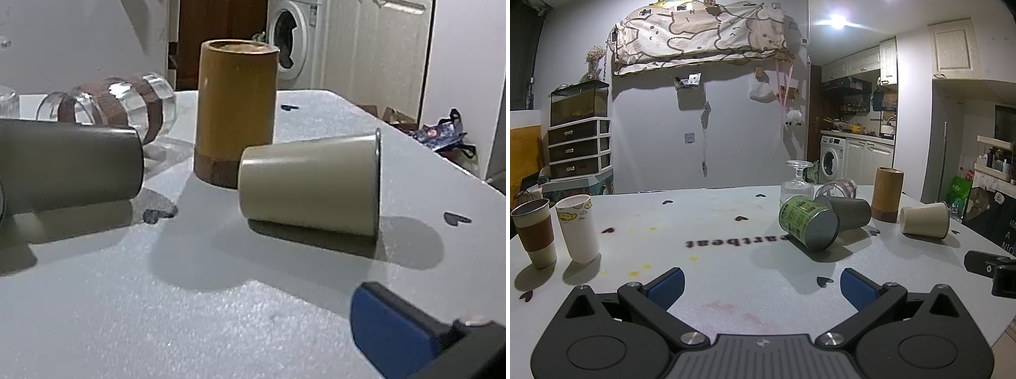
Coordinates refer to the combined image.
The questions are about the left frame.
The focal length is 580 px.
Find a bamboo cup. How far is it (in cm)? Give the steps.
Location: (234, 110)
Opposite edges: (197, 111), (274, 116)
Span in the image = sqrt((274 - 197)^2 + (116 - 111)^2) = 77 px
True span: about 6.5 cm
Depth = focal length * true span / span in the image = 580 * 6.5 / 77 = 49.0 cm
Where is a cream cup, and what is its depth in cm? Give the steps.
Location: (312, 184)
Opposite edges: (308, 229), (310, 139)
Span in the image = sqrt((310 - 308)^2 + (229 - 139)^2) = 90 px
True span: about 6.4 cm
Depth = focal length * true span / span in the image = 580 * 6.4 / 90 = 41.2 cm
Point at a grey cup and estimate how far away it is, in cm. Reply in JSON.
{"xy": [71, 169], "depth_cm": 40.8}
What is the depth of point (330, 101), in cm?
76.6
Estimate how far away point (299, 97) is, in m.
0.783
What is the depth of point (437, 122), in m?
1.838
